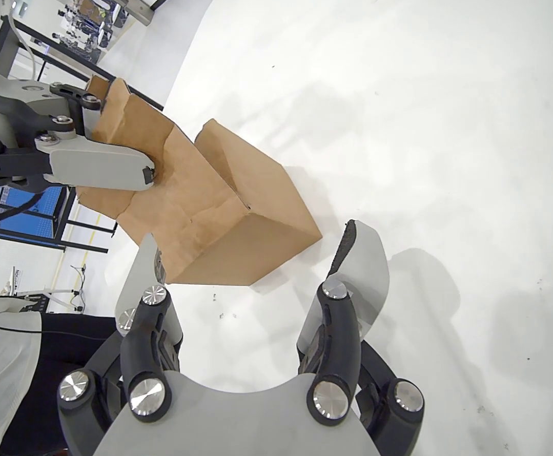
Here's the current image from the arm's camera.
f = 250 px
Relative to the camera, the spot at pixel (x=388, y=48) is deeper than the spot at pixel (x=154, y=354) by 12 centimeters.
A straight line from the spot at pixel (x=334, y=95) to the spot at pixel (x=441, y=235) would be 14 centimeters long.
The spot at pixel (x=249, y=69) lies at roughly 30 centimeters from the camera.
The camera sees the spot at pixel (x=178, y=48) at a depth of 209 centimeters.
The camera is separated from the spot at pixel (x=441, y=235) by 14 centimeters.
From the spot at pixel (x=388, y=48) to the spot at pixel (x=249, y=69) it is 17 centimeters.
